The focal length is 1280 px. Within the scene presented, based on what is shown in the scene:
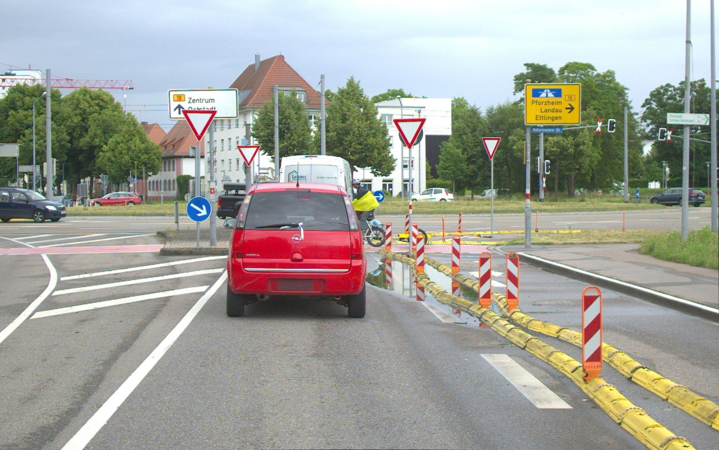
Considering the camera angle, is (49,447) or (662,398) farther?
(662,398)

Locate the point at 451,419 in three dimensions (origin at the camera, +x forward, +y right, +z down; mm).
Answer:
(8542, 628, 1316)

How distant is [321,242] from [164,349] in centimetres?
333

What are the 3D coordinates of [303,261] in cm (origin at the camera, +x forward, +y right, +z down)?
(1489, -63, 47)

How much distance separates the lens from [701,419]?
28.1 ft

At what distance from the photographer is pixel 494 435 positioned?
7.99 m

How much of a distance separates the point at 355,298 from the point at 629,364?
499 centimetres

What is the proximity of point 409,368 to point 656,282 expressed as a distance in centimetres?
1024

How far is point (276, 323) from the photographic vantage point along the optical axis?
14.6 meters

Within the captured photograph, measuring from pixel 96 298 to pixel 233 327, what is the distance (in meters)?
4.53

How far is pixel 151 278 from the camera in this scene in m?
22.0

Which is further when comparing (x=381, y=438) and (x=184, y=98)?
(x=184, y=98)

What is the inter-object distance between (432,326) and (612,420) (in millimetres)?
5871

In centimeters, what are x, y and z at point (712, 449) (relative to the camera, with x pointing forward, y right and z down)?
(759, 210, 134)

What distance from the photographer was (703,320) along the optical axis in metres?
15.5

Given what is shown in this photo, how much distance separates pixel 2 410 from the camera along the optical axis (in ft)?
29.0

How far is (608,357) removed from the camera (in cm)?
1172

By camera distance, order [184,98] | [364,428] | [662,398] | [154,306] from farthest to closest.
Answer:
[184,98], [154,306], [662,398], [364,428]

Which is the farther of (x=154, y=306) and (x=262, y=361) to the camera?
(x=154, y=306)

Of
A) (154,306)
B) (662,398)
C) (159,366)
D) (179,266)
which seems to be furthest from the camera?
(179,266)

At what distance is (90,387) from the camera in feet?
32.2

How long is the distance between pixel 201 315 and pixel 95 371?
4.79 m

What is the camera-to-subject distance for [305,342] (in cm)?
1265
